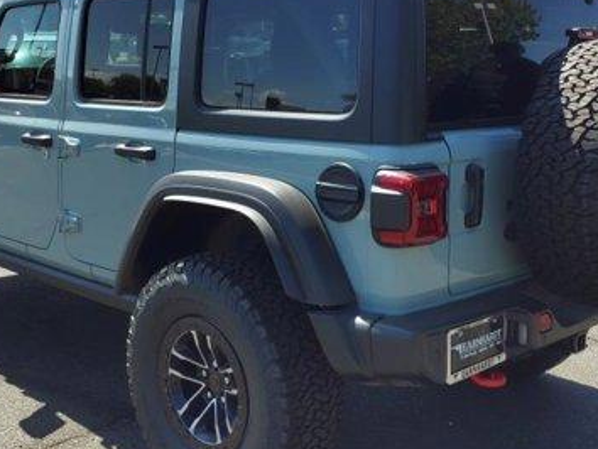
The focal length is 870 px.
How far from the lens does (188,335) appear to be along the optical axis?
3094 millimetres

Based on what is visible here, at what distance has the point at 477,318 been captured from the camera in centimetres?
274

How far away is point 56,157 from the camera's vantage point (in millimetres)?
3766

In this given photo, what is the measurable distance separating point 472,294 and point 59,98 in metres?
2.02

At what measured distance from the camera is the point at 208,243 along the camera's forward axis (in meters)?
3.40

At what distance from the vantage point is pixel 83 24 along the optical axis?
3.72 metres

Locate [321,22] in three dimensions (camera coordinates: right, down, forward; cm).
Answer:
(7, -66, 281)

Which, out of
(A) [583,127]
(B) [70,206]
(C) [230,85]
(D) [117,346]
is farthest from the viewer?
(D) [117,346]

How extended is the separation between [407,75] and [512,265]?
830 millimetres

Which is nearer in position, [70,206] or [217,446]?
[217,446]

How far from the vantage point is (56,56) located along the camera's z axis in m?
3.84

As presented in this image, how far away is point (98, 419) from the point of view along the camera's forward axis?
150 inches

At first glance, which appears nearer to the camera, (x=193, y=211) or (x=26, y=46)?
(x=193, y=211)

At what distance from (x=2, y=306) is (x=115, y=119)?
7.85ft

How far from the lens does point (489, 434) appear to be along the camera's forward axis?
12.2ft

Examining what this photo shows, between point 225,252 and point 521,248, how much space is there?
100cm

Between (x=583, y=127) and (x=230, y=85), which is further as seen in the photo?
(x=230, y=85)

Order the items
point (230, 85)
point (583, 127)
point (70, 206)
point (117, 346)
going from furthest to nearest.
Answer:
point (117, 346) > point (70, 206) > point (230, 85) > point (583, 127)

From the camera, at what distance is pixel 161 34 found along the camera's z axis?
334 cm

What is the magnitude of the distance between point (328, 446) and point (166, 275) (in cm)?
81

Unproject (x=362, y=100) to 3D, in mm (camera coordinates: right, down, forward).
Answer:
(194, -380, 2634)

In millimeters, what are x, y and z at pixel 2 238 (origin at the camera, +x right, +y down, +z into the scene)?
(-1450, 68, 4259)

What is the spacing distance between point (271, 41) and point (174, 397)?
1.33 meters
